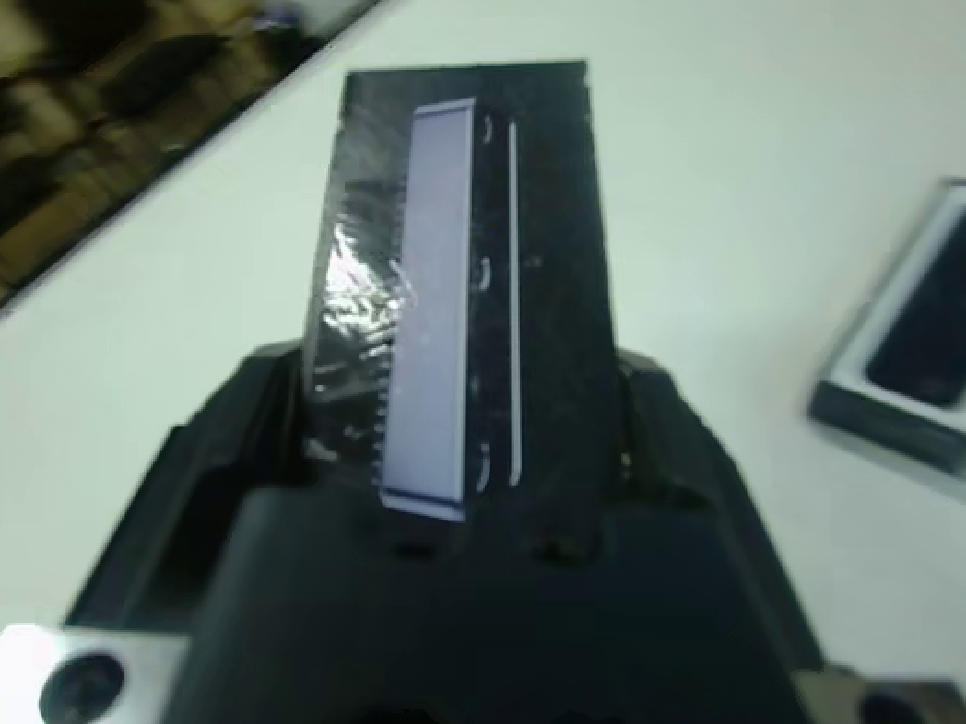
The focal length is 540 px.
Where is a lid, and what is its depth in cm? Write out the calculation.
Location: (461, 308)
Edge pixels: (311, 303), (607, 292)
Span in the image = sqrt((607 - 311)^2 + (303 - 292)^2) = 296 px
Physical span: about 5.3 cm
Distance from the camera = focal length * physical span / span in the image = 540 * 5.3 / 296 = 9.7 cm
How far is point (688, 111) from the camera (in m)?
0.304
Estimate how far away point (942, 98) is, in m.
0.245
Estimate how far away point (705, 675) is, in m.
0.046
